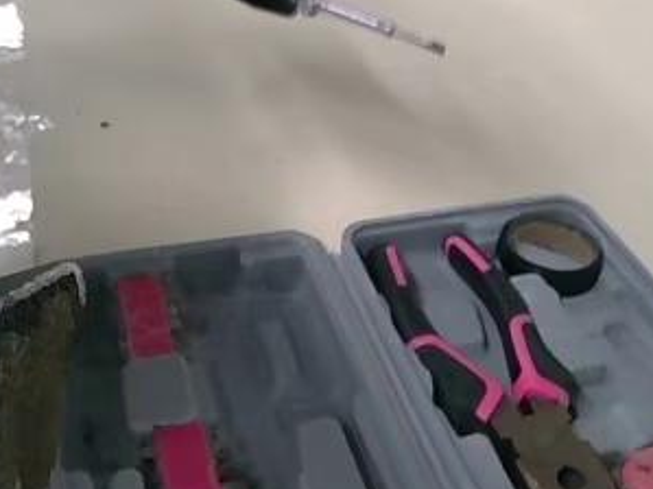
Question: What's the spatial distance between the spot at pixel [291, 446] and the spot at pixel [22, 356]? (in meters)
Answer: 0.210 m

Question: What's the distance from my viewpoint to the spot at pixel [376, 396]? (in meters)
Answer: 0.291 m

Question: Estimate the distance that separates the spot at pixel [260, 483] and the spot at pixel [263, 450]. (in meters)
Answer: 0.013 m

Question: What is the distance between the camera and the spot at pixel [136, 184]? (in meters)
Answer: 0.414 m

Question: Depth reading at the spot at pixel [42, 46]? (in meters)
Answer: 0.524 m

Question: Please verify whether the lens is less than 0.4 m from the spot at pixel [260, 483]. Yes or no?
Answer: yes

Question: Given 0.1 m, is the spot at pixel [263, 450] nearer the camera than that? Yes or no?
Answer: no

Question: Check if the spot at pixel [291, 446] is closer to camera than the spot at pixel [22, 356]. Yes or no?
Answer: no

